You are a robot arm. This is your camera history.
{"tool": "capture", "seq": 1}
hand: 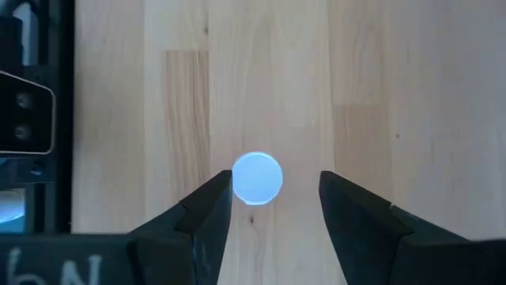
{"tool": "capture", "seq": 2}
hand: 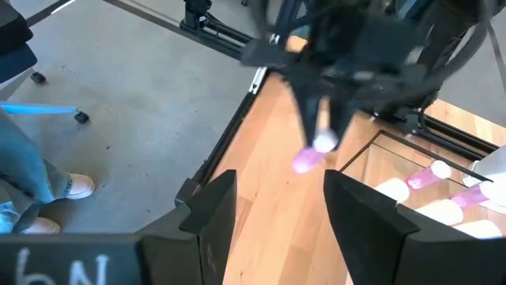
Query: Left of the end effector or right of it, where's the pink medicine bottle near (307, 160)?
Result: right
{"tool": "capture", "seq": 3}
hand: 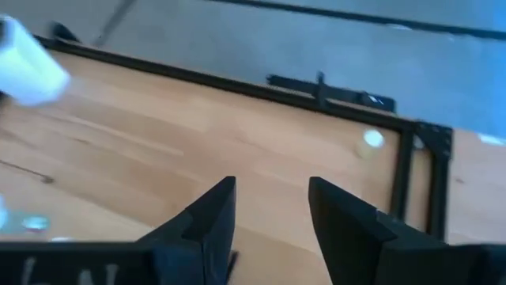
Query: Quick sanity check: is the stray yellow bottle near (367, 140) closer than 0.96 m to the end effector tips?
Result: Yes.
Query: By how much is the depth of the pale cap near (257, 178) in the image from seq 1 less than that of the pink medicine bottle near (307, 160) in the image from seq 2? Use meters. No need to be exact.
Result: 0.17
